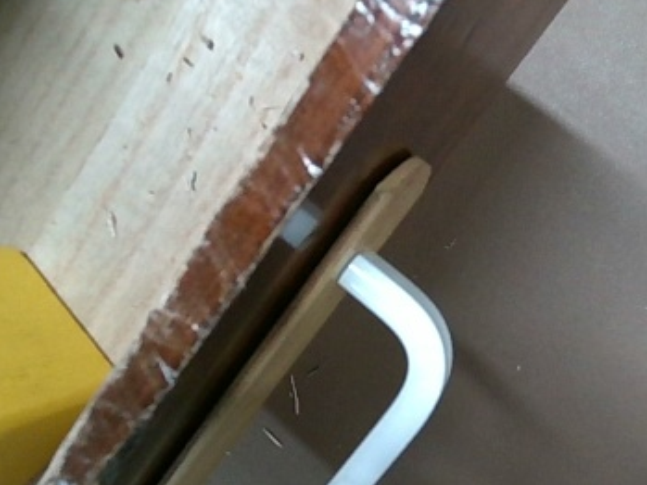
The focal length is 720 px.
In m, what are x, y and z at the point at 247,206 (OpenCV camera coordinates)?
(-0.011, -0.005, 0.110)

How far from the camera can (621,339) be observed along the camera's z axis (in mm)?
262

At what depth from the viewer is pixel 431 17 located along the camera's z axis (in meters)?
0.101

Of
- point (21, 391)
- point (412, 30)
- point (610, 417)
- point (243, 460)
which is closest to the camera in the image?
point (412, 30)

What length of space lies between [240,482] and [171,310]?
0.224 meters

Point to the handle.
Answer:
(390, 422)

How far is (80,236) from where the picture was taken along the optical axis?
0.209m

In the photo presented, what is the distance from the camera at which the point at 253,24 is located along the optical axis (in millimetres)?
193

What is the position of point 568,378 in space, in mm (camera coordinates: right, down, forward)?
(95, 53, 269)

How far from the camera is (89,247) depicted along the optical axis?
209 millimetres

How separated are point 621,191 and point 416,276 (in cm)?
8.5

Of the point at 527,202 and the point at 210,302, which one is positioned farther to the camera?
the point at 527,202

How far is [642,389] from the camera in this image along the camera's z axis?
0.850 feet

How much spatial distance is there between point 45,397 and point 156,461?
5.7 centimetres

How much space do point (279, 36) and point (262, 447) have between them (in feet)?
0.619

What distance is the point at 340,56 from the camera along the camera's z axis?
0.105 metres

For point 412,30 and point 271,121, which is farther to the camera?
point 271,121

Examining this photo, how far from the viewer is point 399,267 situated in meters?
0.293
